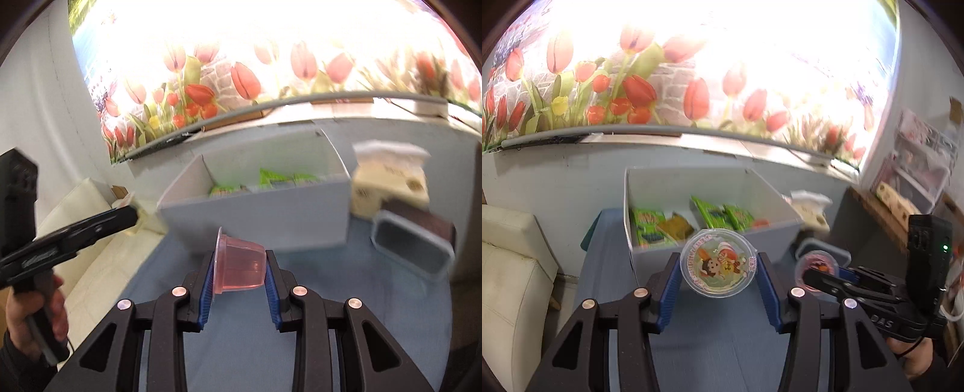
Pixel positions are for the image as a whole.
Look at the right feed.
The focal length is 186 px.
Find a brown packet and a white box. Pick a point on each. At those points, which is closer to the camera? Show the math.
Brown packet: at (676, 226), depth ≈ 35.0 cm
White box: at (683, 188), depth ≈ 40.0 cm
Comparison: 35.0 < 40.0
Answer: brown packet
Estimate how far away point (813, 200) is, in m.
0.381
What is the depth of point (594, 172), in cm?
41.7
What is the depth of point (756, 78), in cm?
35.4
